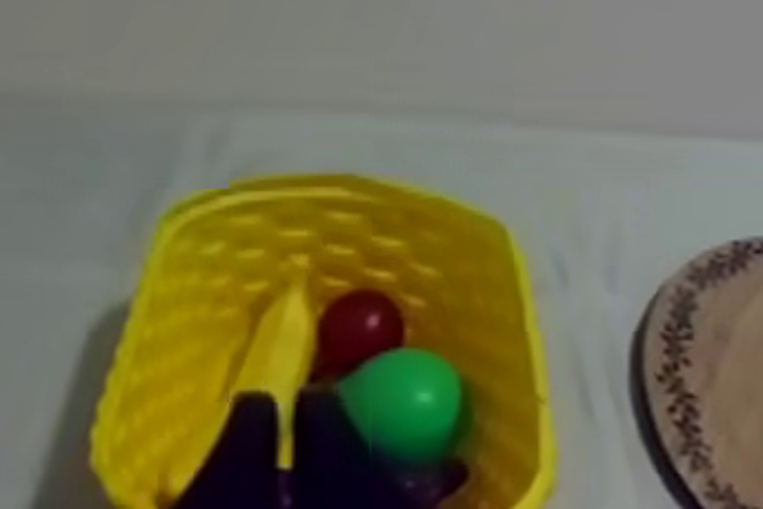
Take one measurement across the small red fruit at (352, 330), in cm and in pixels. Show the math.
True size: about 5.0 cm
Edge pixels: (316, 349), (397, 307)
Apparent size = sqrt((397 - 316)^2 + (349 - 307)^2) = 91 px
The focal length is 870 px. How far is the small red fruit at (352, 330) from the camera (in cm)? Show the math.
Distance = focal length * true size / apparent size = 870 * 5.0 / 91 = 47.8 cm
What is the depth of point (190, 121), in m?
0.695
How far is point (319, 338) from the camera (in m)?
0.468
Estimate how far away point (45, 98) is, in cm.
72.5
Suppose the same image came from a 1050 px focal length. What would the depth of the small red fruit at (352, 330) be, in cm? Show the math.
Distance = focal length * true size / apparent size = 1050 * 5.0 / 91 = 57.7 cm
